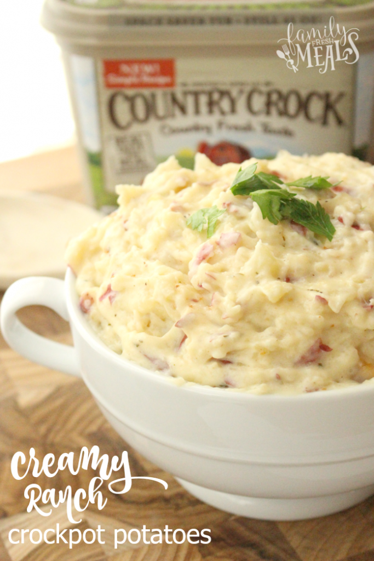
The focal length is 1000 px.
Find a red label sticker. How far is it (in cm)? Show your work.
Location: (139, 73)
Edges: (103, 74), (174, 73)
Apparent size = √((174 − 103)² + (74 − 73)²) = 71 px
Actual size ≈ 3.7 cm
Depth = focal length × actual size / apparent size = 1000 × 3.7 / 71 = 52.1 cm
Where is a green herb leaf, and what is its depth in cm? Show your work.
Location: (293, 210)
Edges: (252, 193), (334, 229)
Apparent size = √((334 − 252)² + (229 − 193)²) = 90 px
Actual size ≈ 3.2 cm
Depth = focal length × actual size / apparent size = 1000 × 3.2 / 90 = 35.6 cm
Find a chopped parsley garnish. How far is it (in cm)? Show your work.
Location: (285, 200)
Edges: (235, 177), (334, 228)
Apparent size = √((334 − 235)² + (228 − 177)²) = 111 px
Actual size ≈ 3.9 cm
Depth = focal length × actual size / apparent size = 1000 × 3.9 / 111 = 35.1 cm
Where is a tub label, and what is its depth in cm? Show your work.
Location: (204, 113)
Edges: (78, 120), (352, 102)
Apparent size = √((352 − 78)² + (120 − 102)²) = 275 px
Actual size ≈ 14.3 cm
Depth = focal length × actual size / apparent size = 1000 × 14.3 / 275 = 52.0 cm
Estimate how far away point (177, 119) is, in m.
0.527
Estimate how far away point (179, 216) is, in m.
0.364
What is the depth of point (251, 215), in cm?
35.4
